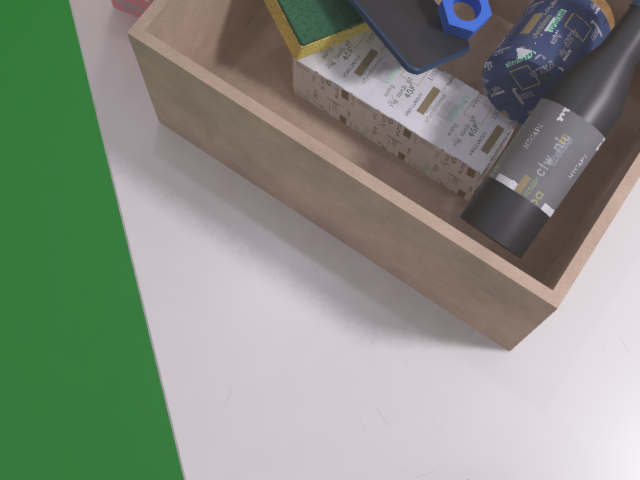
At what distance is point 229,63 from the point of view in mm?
924

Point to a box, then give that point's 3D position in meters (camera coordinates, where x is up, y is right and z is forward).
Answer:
(407,110), at (0.116, 0.079, 0.833)

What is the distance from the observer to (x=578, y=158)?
0.722m

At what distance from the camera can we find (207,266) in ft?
2.832

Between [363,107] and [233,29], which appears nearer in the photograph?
[363,107]

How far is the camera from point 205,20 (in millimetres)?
839

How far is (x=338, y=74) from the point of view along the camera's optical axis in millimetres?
843

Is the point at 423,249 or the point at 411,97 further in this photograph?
the point at 411,97

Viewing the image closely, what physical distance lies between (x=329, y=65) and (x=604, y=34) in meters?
0.243

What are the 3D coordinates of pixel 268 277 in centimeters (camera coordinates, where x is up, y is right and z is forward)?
(-3.5, -4.8, 86.1)

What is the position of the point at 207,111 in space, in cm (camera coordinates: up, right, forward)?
(10.9, -9.6, 78.9)

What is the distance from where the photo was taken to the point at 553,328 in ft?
2.788

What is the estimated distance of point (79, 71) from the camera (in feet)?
5.971

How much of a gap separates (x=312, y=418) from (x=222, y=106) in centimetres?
28.5

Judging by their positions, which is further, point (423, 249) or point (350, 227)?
point (350, 227)

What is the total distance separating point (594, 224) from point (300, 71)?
31.4cm

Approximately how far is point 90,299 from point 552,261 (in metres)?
1.037

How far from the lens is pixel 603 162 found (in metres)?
0.897
